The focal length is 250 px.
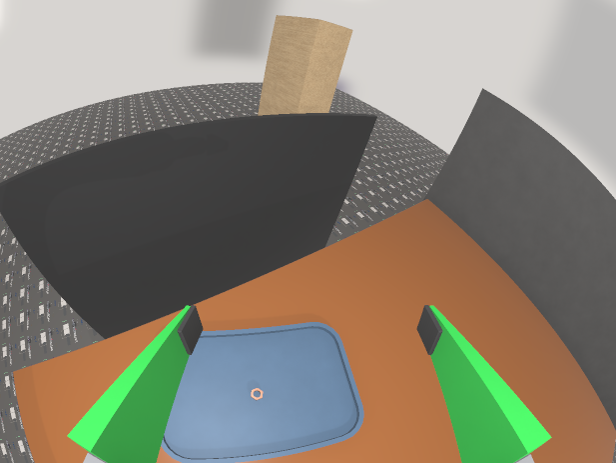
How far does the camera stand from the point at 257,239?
0.953 m

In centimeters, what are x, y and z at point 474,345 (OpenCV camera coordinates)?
(36.5, 25.0, 42.2)

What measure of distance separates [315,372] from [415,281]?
0.310 metres

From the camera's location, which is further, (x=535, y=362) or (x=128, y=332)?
(x=535, y=362)

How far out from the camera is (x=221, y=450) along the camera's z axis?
0.733ft

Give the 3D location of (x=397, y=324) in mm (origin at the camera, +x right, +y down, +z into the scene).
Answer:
(171, 177, 431)

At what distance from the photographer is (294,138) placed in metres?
0.713

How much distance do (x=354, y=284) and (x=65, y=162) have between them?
0.660 metres

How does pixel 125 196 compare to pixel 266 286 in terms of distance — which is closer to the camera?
pixel 266 286

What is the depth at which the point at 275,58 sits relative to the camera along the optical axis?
5.386 feet

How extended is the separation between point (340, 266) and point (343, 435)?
1.049 feet

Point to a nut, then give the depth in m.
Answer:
(254,397), 0.284 m

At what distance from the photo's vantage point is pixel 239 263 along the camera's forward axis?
988 mm

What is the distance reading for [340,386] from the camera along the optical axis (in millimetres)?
328

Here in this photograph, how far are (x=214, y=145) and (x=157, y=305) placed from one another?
67.1 centimetres

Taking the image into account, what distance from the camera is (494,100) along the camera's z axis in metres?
0.505

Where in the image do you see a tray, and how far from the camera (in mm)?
[289,404], 294 mm

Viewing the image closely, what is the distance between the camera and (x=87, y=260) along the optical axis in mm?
501

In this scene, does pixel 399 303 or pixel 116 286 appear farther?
pixel 116 286
